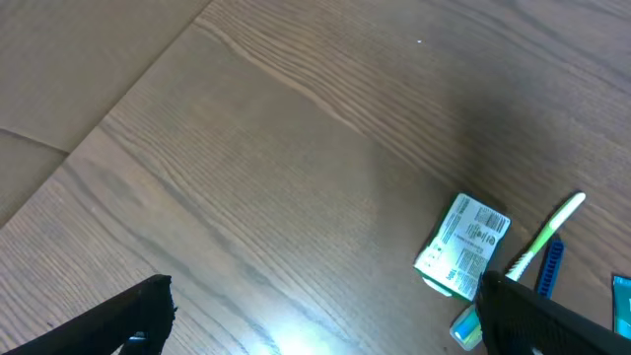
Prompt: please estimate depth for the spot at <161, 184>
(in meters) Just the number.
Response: 0.390

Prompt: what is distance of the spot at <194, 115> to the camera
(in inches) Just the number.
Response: 16.2

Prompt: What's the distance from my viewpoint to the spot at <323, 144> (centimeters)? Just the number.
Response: 37.5

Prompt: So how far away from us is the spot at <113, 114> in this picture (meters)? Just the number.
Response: 0.428

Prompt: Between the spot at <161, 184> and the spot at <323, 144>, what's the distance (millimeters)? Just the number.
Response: 205

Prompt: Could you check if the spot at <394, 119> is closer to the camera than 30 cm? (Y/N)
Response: N

